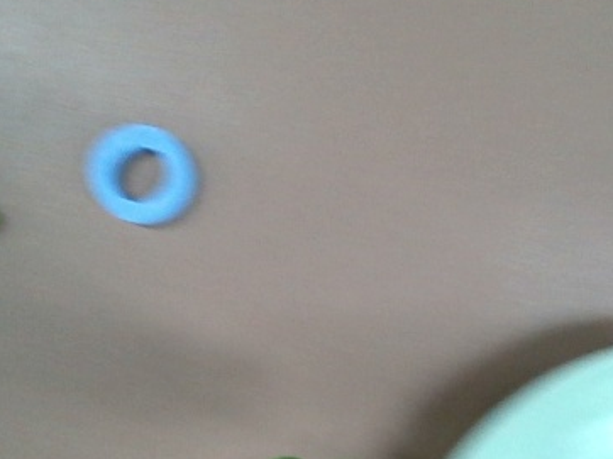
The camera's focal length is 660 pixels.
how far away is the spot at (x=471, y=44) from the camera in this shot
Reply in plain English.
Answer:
I'd estimate 22.9 cm.
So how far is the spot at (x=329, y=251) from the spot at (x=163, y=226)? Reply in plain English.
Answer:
About 5.7 cm, straight-line.
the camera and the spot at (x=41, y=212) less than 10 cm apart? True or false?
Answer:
false
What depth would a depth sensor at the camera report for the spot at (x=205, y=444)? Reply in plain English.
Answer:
I'd say 22.9 cm.
